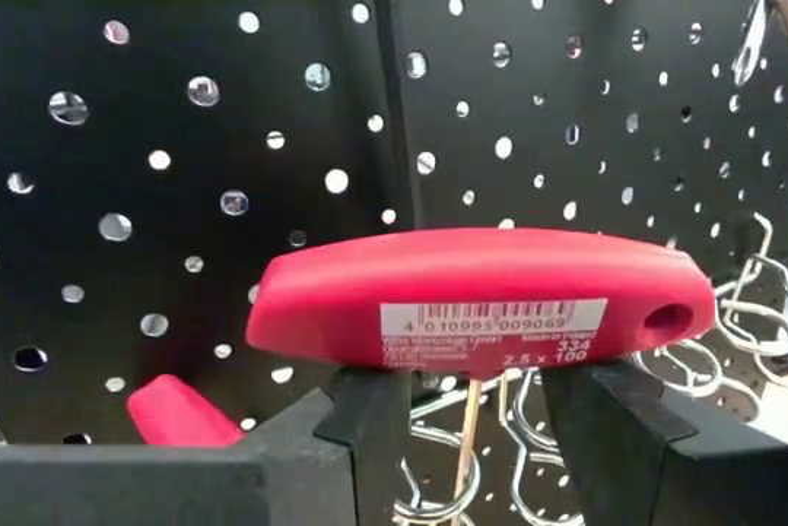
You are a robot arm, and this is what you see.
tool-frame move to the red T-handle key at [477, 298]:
Left: 0.3 cm; up: 2.3 cm; back: 2.4 cm.
